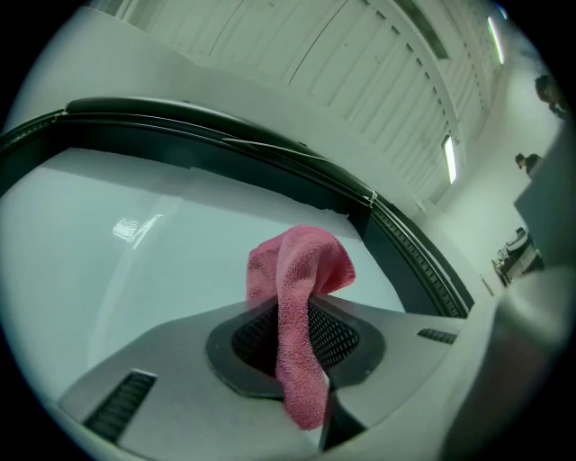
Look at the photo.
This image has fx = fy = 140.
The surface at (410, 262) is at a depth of 217 millimetres.
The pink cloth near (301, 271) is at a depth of 99 millimetres.
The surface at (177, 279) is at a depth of 91 millimetres.
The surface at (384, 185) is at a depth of 1689 millimetres.
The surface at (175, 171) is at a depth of 187 millimetres.
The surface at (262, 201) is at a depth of 243 millimetres.
